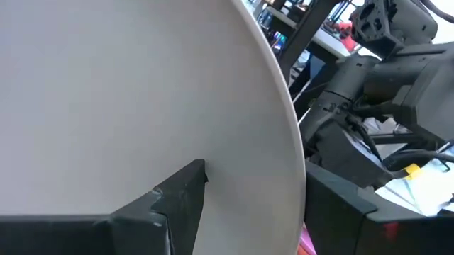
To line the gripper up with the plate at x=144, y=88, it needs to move five centimetres left.
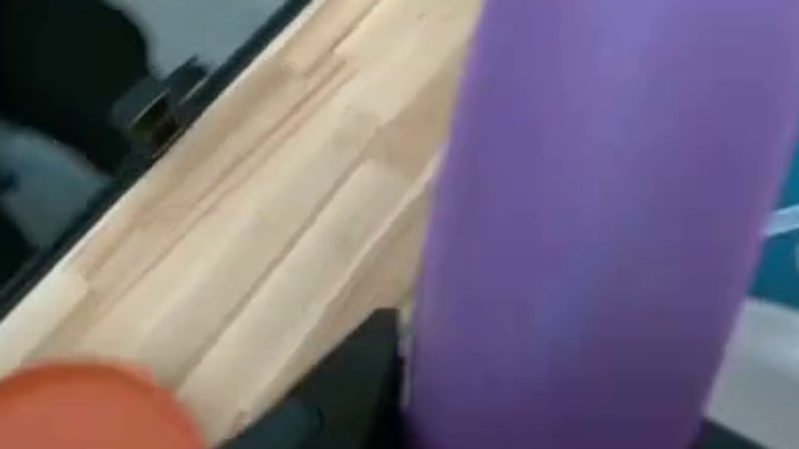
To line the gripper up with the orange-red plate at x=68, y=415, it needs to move twenty-two centimetres left.
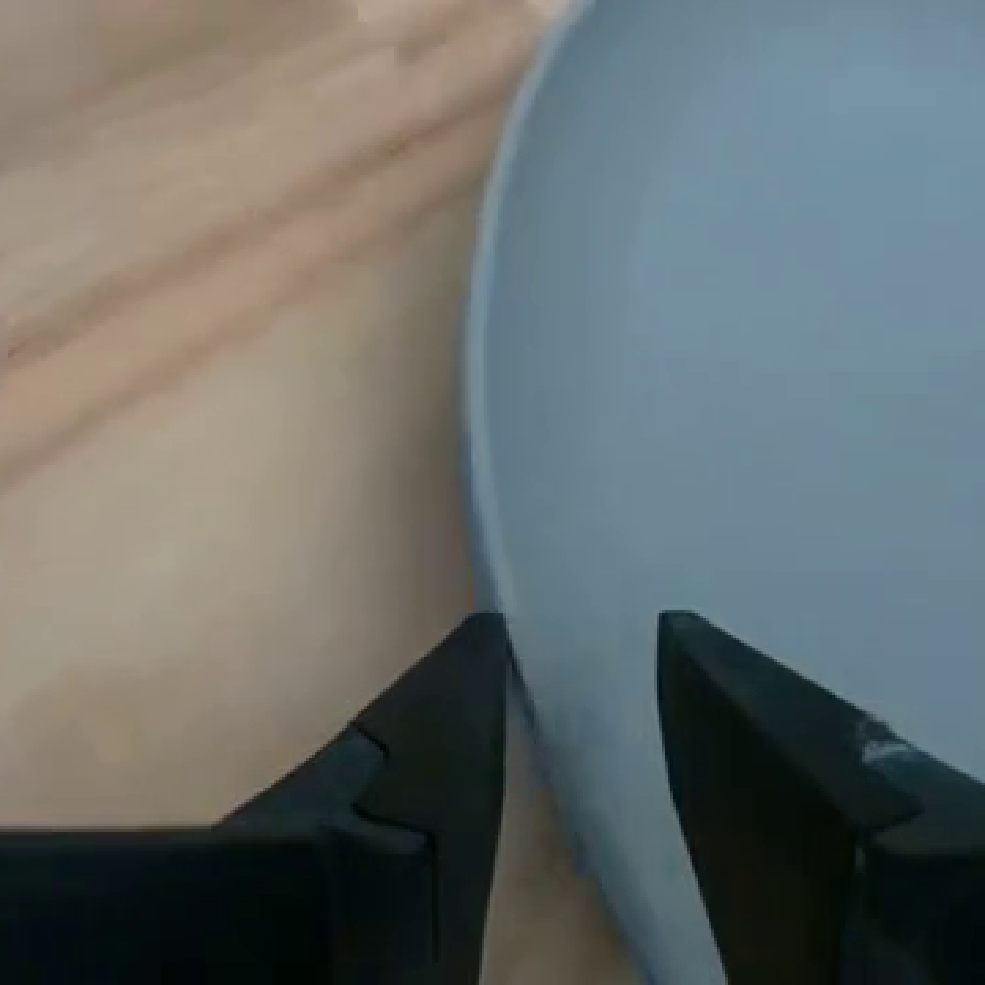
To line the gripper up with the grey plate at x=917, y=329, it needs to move eight centimetres right.
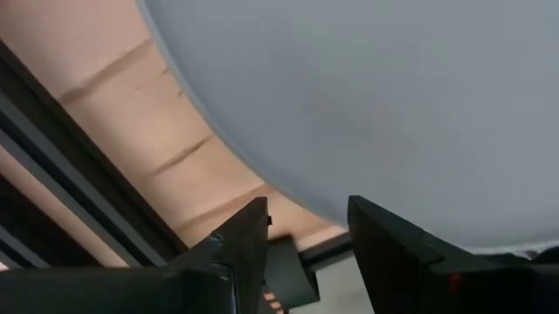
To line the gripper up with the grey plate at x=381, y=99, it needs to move four centimetres right.
